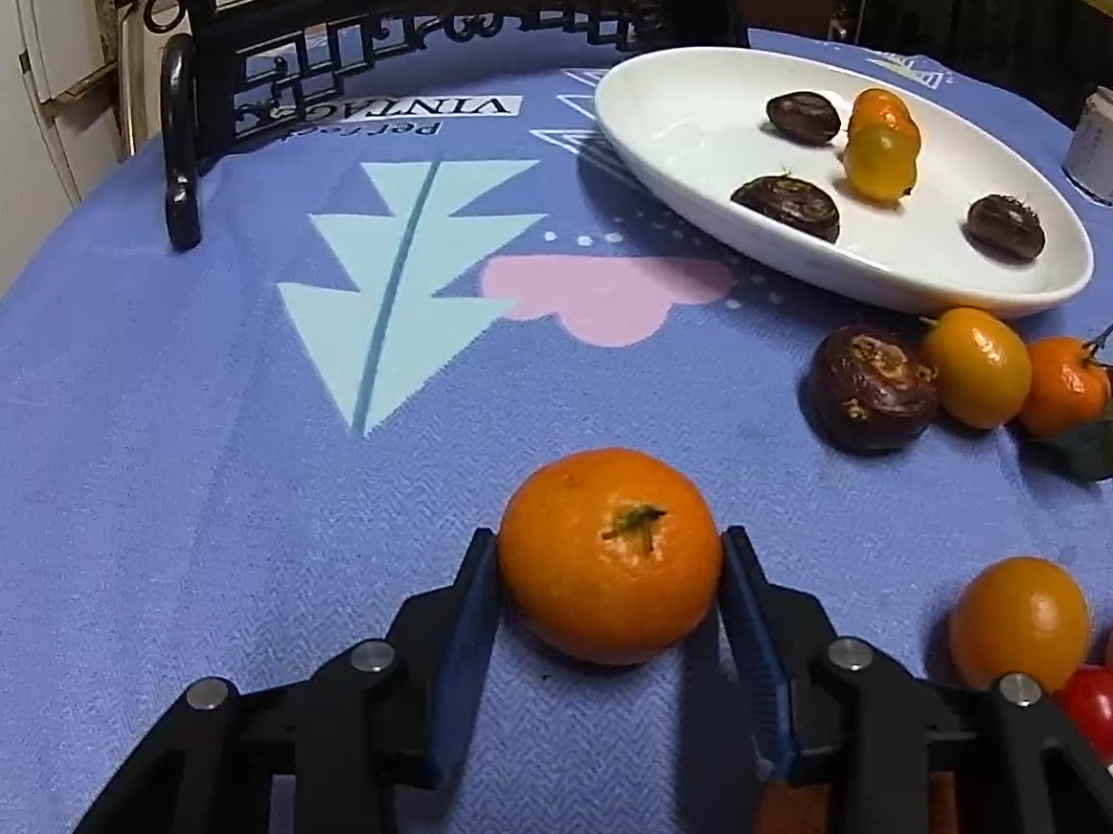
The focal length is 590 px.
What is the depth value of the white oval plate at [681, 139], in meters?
0.273
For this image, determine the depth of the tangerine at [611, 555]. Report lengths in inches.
3.9
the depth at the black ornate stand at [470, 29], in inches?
11.8
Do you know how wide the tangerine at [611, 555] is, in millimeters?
41
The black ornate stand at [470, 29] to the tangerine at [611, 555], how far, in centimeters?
33.2
